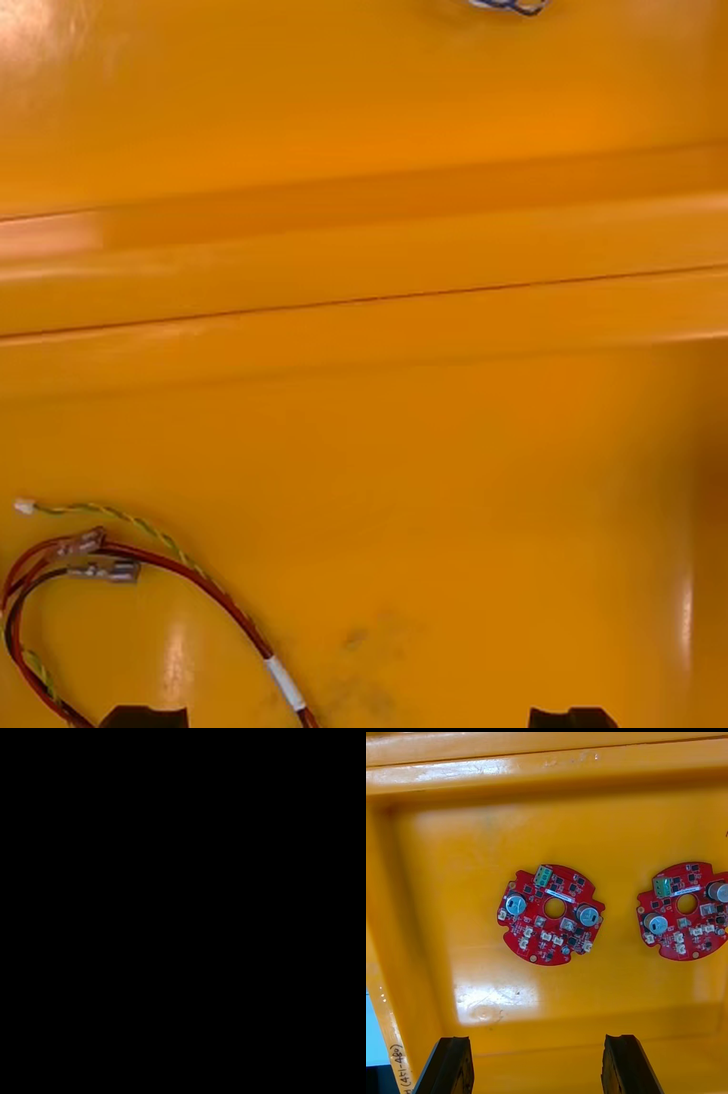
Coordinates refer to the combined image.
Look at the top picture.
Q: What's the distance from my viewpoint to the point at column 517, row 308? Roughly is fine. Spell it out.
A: One hundred fifty-three millimetres
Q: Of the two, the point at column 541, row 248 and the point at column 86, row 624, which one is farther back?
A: The point at column 86, row 624
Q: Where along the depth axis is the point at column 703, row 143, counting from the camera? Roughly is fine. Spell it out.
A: Two hundred four millimetres
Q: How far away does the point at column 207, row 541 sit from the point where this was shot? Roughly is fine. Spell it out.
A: Two hundred forty-three millimetres
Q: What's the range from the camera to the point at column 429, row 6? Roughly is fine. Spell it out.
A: One hundred ninety-four millimetres
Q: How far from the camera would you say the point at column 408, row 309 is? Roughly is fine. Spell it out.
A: One hundred fifty-four millimetres
